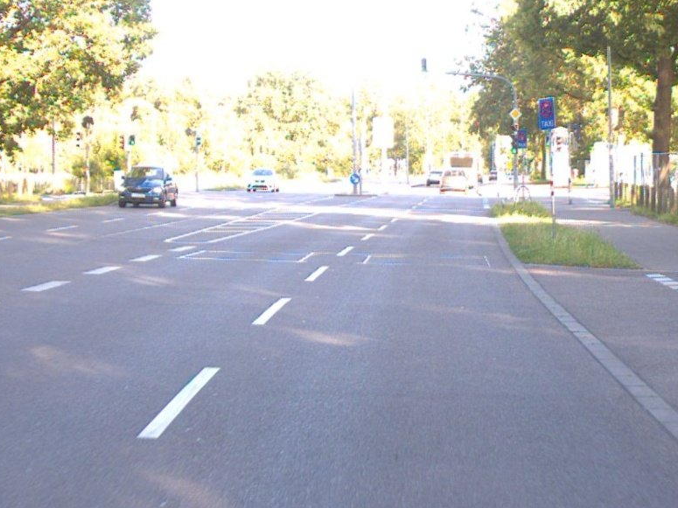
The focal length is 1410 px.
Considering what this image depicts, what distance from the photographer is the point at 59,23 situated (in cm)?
5943

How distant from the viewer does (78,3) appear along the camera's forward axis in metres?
54.9

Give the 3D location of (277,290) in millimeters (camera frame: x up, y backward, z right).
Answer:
(-444, -18162, -780)

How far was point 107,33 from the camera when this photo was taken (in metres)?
56.8

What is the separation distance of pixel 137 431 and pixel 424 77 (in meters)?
52.0

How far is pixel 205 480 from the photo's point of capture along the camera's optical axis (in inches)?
283

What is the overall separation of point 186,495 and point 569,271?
52.5 ft

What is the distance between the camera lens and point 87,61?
58509 mm

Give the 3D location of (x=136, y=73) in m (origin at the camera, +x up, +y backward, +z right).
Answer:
(7.25, -59.25, -8.51)

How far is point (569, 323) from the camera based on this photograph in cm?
1456

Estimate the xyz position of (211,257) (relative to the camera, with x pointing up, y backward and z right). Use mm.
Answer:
(-53, -24294, -2172)

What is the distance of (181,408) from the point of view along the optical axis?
30.1ft

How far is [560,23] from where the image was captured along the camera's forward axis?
44.1m

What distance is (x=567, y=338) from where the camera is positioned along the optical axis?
1325 cm
